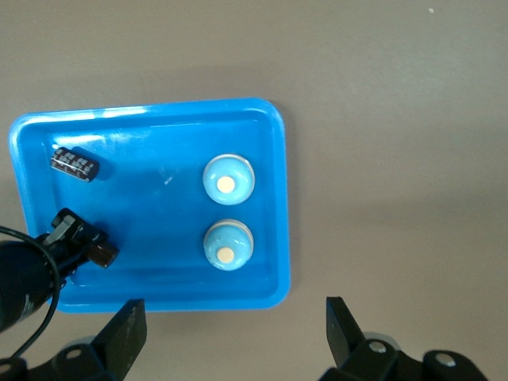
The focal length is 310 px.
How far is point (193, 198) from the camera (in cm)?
40.1
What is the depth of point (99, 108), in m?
0.355
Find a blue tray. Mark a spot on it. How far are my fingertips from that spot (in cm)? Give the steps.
Where the fingertips would meet: at (235, 303), depth ≈ 16.4 cm
Blue tray: at (147, 198), depth ≈ 40.3 cm
Forward = object depth − fingertip depth = 40.3 − 16.4 = 23.9 cm
Right of the fingertips ≈ -13.2 cm
Down from the fingertips ≈ -5.1 cm
Straight-line distance = √(forward² + right² + down²) = √(23.9² + (-13.2)² + (-5.1)²) = 27.8 cm
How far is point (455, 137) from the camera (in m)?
0.372
